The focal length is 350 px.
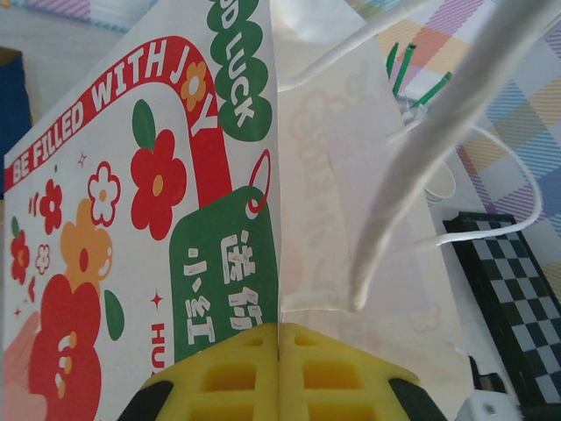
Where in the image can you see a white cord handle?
[412,175]

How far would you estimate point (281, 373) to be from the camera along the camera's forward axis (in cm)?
6.5

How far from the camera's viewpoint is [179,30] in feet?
0.474

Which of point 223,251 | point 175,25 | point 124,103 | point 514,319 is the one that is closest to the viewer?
point 223,251

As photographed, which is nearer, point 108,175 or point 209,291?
point 209,291

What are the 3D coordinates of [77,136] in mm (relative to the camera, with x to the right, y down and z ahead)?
(-113, -43, 194)

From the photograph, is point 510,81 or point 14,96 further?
point 510,81

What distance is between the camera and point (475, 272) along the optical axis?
62.8 centimetres

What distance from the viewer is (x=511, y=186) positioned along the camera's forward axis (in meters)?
0.807

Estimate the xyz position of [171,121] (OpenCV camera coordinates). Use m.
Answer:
(-0.044, -0.038, 0.145)

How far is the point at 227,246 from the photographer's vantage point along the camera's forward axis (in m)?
0.117

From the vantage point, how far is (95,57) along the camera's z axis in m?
0.523

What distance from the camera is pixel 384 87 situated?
190 millimetres

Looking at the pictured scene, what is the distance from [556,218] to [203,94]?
864mm

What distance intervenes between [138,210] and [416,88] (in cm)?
89.5

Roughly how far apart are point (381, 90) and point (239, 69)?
0.101 m

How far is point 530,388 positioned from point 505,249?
0.816 ft

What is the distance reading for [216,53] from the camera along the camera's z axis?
0.425ft
